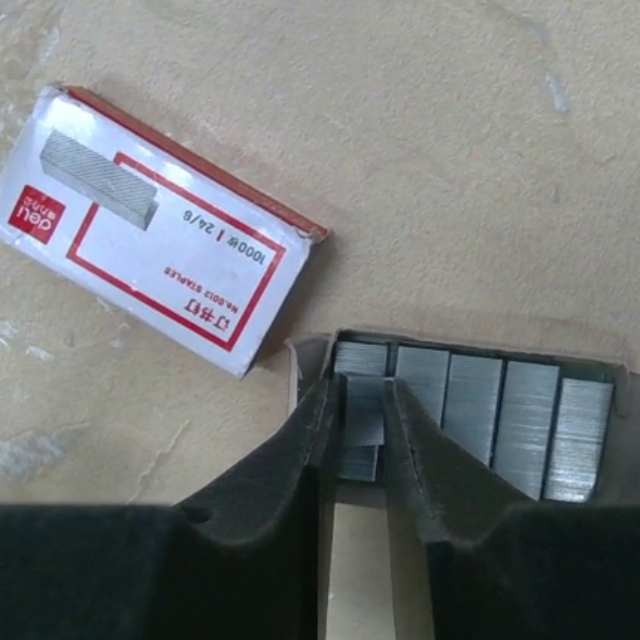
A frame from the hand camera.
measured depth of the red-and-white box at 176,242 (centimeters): 14.3
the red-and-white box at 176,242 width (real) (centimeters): 3.8
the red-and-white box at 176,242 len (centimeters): 6.7
